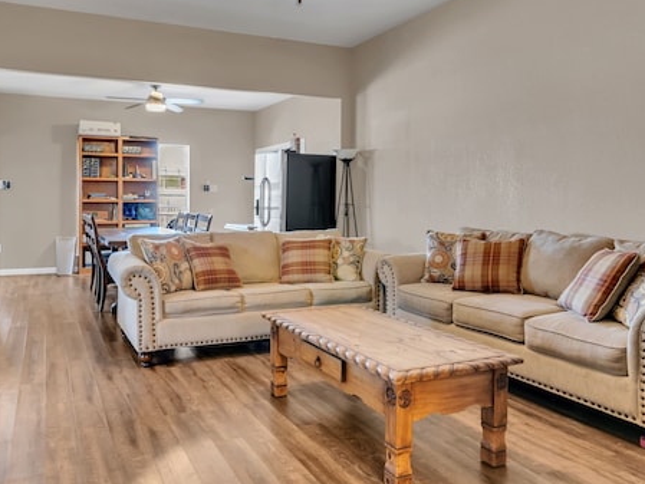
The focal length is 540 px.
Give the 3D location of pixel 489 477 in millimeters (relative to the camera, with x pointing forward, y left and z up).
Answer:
(2323, -680, -972)

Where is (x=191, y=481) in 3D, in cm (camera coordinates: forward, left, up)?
(216, 53, -97)

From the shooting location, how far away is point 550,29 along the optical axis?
13.6 ft

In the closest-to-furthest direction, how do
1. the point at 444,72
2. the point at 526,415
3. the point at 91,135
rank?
the point at 526,415 → the point at 444,72 → the point at 91,135

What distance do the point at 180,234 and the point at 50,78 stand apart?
3728 mm

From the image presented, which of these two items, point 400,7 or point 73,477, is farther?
point 400,7

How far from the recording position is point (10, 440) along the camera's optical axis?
95.8 inches

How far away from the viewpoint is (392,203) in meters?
5.81

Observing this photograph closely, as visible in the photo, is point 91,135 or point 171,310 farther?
point 91,135

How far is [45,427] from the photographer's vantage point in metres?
2.60

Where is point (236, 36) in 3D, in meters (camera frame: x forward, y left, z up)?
(5.64, 0.93, 2.21)

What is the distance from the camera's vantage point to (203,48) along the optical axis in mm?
5463

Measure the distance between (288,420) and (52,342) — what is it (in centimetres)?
234

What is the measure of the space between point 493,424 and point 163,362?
2.27m

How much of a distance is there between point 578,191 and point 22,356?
164 inches

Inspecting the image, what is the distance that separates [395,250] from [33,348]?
358 centimetres

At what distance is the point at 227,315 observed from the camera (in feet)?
12.7

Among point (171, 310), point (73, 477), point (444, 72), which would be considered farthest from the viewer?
point (444, 72)

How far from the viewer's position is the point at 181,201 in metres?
9.14

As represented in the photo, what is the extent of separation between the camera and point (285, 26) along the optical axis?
18.0ft

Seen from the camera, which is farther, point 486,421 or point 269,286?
point 269,286

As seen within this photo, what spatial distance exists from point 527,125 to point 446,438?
2.69 m

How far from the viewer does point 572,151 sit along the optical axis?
13.3 ft
